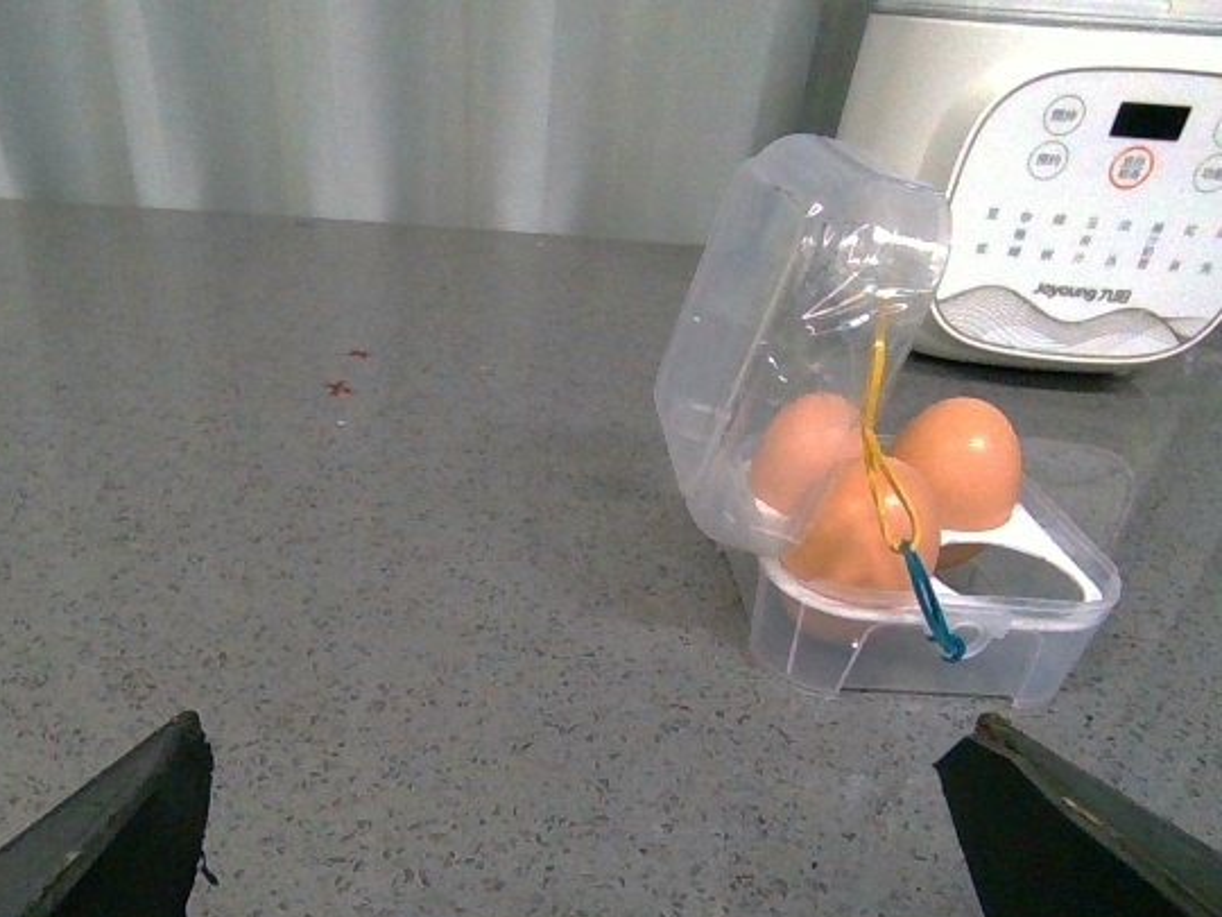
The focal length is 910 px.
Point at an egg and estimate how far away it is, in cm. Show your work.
Pixel: (958, 442)
Endpoints: (930, 408), (1006, 518)
Size in the image = √((1006 - 930)² + (518 - 408)²) = 134 px
Real size ≈ 4.3 cm
Depth = focal length · real size / size in the image = 910 · 4.3 / 134 = 29.2 cm
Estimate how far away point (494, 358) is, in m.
0.481
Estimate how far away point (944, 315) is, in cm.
47.1
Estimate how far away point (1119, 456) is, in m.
0.429
